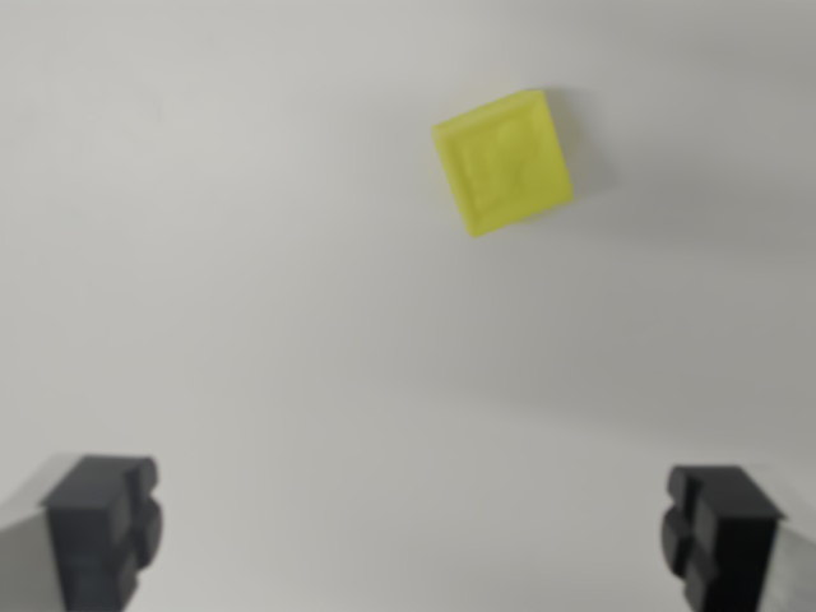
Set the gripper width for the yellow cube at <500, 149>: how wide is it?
About 5.4 cm
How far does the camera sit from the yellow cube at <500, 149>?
About 30.9 cm
